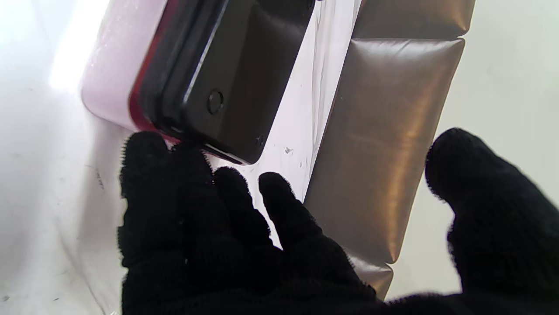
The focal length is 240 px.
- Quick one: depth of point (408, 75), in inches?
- 16.8 in
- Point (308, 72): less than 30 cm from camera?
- No
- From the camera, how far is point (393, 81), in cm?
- 43.8 cm
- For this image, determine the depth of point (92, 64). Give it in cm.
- 14.7 cm
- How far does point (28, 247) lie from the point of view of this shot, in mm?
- 142 mm
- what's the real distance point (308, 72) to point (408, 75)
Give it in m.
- 0.191 m
